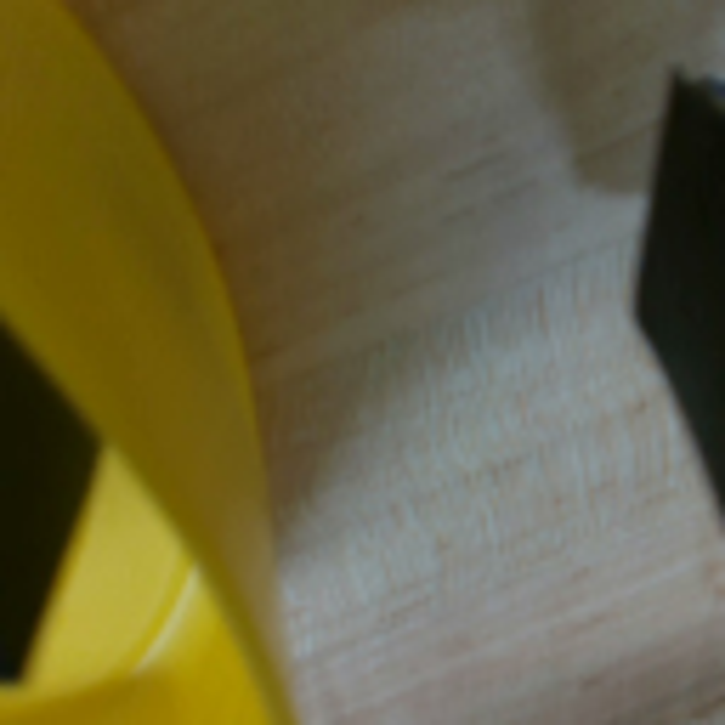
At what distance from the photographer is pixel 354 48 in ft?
0.240

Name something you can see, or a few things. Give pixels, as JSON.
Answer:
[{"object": "yellow vessel", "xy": [127, 370]}]

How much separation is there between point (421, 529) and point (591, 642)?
0.103ft

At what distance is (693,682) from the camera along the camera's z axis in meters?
0.111

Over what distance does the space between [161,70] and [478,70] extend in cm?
3.3

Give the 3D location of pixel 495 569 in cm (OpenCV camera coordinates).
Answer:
(1.9, 2.3, 10.1)

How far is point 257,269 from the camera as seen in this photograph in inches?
3.25

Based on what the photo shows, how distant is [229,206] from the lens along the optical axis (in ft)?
0.260

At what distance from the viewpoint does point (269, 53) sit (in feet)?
0.240

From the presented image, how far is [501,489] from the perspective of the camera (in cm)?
9.6

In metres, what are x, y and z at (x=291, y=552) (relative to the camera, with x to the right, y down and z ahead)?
(-0.010, 0.020, 0.099)

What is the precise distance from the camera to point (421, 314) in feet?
0.280

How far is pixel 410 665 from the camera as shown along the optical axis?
0.355 feet

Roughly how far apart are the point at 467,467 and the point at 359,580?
2.1 centimetres

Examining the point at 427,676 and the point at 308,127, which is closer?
the point at 308,127

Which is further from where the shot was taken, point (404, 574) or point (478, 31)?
point (404, 574)
